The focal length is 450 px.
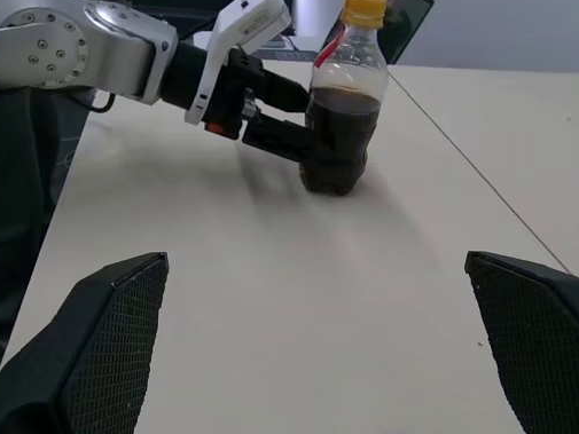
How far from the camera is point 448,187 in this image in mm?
421

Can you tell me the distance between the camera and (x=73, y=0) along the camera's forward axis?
294 millimetres

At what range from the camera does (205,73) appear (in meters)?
0.324

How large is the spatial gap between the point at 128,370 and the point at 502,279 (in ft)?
0.237

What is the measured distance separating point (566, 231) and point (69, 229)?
15.66 inches

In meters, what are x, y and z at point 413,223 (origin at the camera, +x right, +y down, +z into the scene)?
(0.100, 0.006, 0.370)

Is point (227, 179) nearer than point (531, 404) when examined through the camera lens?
No

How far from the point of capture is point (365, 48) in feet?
1.087

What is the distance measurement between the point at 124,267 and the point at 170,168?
314 mm

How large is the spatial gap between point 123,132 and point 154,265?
14.48 inches

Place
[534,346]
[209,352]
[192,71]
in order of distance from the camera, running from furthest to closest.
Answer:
1. [192,71]
2. [209,352]
3. [534,346]

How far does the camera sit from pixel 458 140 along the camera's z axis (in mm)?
501

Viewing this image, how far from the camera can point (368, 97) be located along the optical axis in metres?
0.342

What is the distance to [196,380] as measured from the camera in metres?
0.236

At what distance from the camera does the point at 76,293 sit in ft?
0.240

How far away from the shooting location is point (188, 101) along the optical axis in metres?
0.340

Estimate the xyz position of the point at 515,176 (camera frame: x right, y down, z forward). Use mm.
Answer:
(222, -39, 452)

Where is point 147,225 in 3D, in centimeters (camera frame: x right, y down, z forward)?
(-10.4, 0.6, 32.7)

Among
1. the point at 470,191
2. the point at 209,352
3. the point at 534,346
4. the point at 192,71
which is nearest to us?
the point at 534,346

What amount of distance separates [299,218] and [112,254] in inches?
5.57

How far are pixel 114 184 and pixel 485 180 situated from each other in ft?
1.112

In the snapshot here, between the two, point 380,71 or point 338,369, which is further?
point 380,71

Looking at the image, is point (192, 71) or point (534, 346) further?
point (192, 71)
